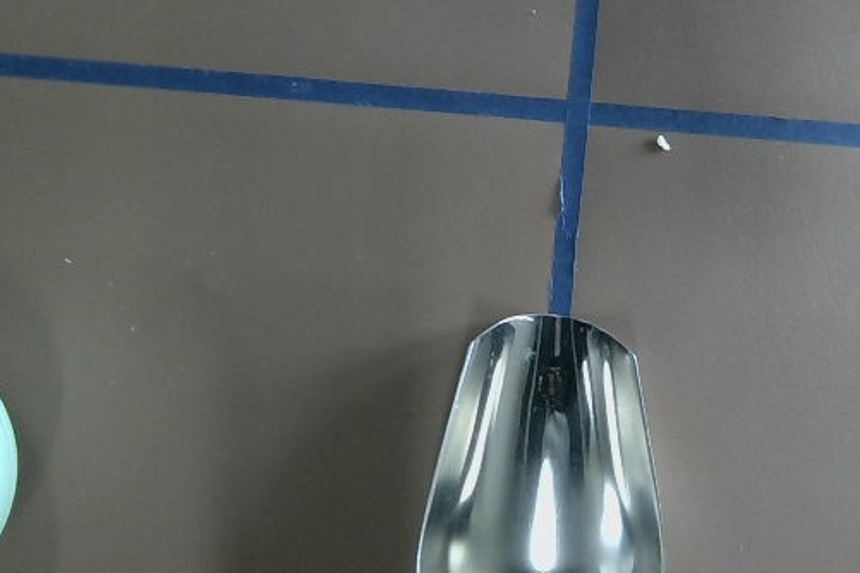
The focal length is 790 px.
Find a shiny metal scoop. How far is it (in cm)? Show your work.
Pixel: (541, 530)
Opposite edges: (426, 512), (658, 512)
Apparent span = 658 - 426 = 232 px
True span ≈ 9.5 cm
Depth = focal length · true span / apparent span = 790 · 9.5 / 232 = 32.3 cm
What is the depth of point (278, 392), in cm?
34.5
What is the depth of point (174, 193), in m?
0.343
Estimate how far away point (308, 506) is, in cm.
34.6
